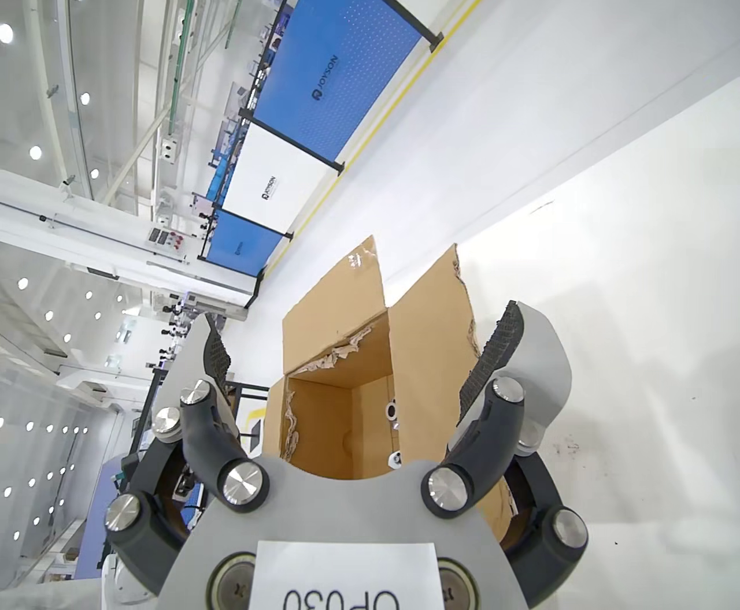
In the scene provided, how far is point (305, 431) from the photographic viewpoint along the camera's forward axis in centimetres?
51.6

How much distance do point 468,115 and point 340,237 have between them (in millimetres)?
1464

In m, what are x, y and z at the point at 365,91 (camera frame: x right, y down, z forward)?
(0.121, -1.919, 2.534)

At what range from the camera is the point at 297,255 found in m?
3.707

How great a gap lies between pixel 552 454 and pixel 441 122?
2.058m

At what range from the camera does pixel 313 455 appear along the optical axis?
50.9cm

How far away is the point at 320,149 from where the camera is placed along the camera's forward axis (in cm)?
305.3

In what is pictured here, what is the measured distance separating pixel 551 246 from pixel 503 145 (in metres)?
1.248

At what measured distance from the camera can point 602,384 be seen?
25.3cm

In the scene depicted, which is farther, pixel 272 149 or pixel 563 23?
pixel 272 149

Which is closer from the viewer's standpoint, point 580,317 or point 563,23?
point 580,317

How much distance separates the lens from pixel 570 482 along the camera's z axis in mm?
249

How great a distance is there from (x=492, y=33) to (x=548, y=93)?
858 mm

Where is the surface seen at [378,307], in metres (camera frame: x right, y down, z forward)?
(0.031, 0.017, 0.350)

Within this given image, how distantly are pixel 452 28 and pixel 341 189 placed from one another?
170.1cm

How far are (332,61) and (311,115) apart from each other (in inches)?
20.83

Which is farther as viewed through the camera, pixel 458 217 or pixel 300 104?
pixel 300 104

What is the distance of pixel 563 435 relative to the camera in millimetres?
268

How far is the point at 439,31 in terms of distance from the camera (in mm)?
2126

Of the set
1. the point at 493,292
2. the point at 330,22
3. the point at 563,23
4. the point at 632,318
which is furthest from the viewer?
the point at 330,22

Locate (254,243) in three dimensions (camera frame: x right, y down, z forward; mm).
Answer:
(-1579, -803, 4410)

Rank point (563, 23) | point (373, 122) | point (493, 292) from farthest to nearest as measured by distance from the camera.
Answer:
point (373, 122), point (563, 23), point (493, 292)

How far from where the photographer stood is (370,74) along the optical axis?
240.1cm
